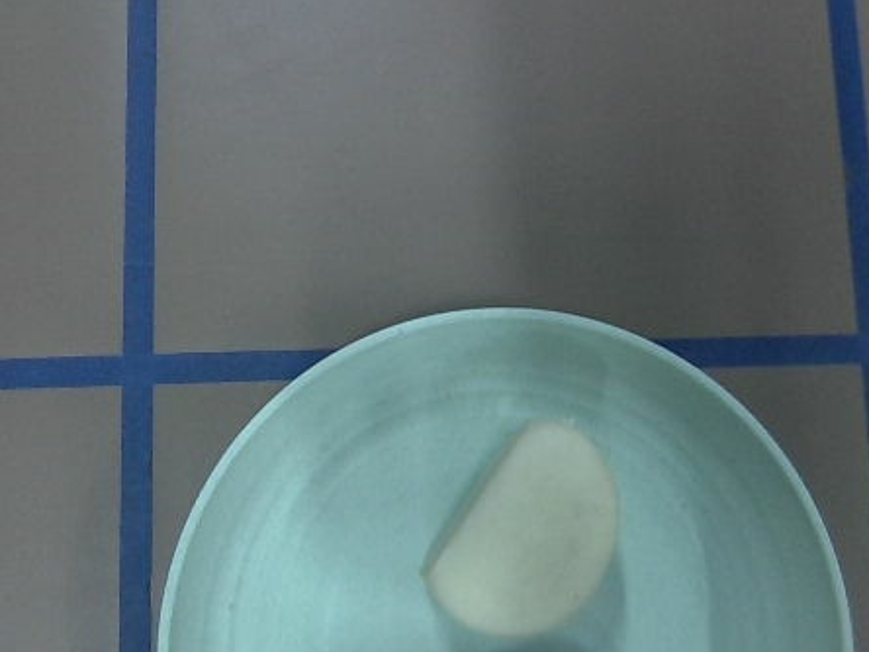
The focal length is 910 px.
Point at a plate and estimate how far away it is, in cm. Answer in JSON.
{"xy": [296, 598], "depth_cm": 27.9}
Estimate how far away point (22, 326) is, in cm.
29.1
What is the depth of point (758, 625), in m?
0.275
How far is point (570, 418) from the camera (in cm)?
28.6
